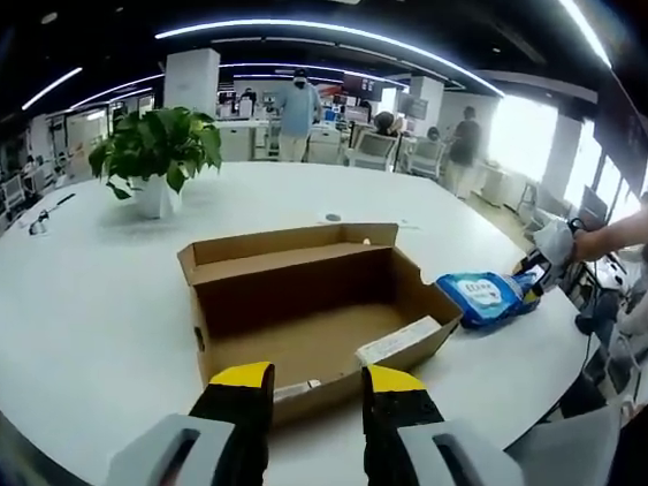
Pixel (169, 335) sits 0.27 m from the camera.
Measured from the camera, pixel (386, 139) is 2.29 m away.
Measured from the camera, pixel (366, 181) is 0.96 m away.
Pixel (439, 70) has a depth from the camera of 3.59 m.
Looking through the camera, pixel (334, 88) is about 5.02 m away.
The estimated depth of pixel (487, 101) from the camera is 3.46 m.
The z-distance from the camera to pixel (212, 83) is 3.98 m.
